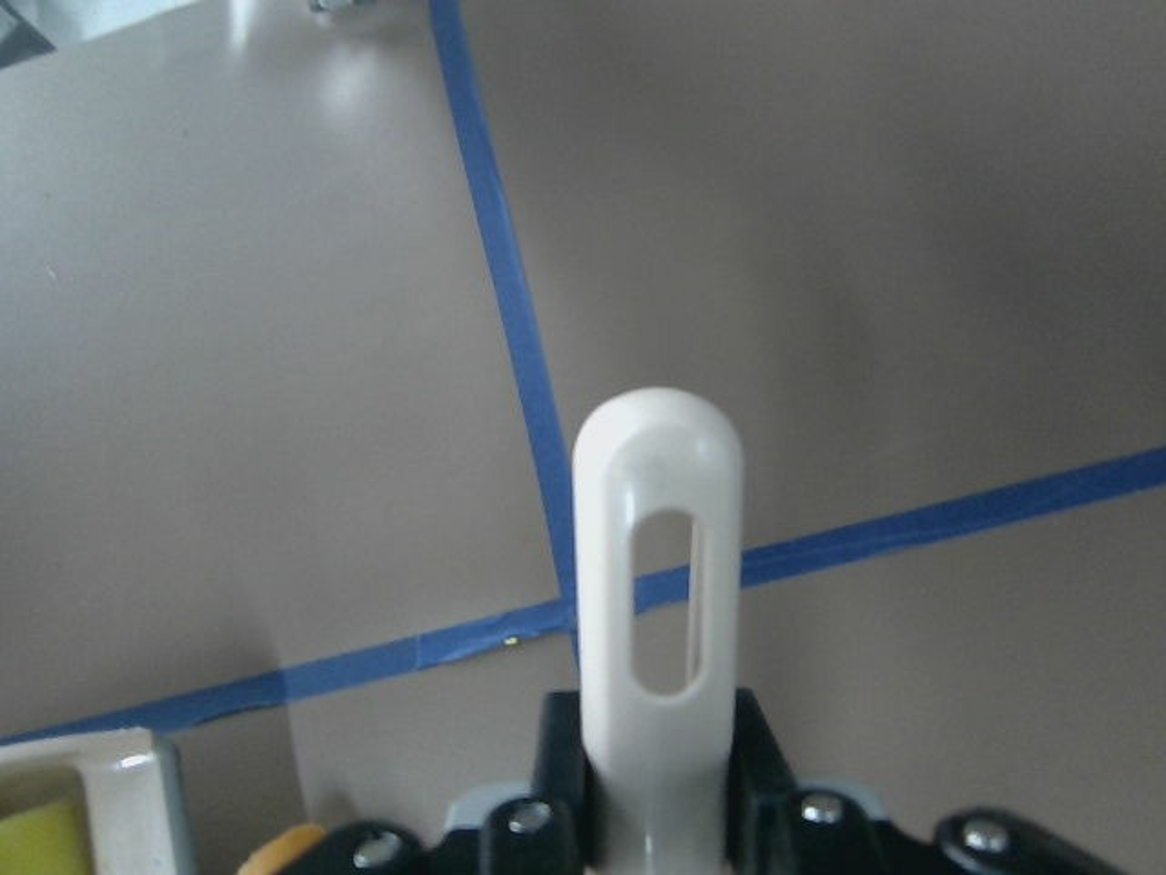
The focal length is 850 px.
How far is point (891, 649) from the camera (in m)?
0.229
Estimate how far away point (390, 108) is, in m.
0.283
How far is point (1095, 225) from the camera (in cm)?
24.2
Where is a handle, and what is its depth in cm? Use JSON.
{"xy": [658, 451], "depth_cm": 12.8}
